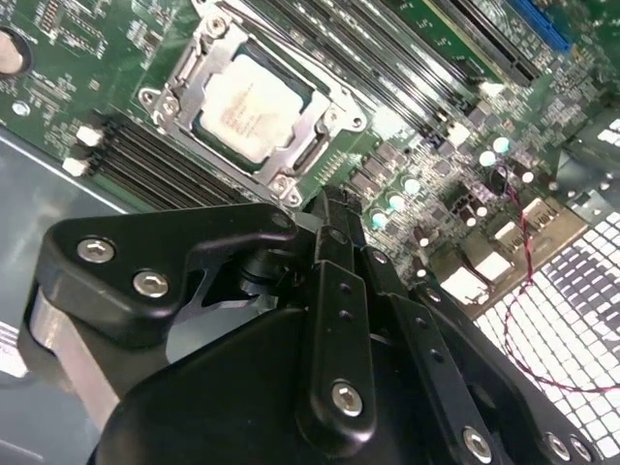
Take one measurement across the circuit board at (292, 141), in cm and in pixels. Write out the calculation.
Real span ~ 29.3 cm
Opposite edges: (29, 141), (566, 141)
Apparent span = 566 - 29 = 537 px
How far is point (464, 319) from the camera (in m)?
0.111
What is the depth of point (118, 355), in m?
0.066
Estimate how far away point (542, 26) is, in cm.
17.1
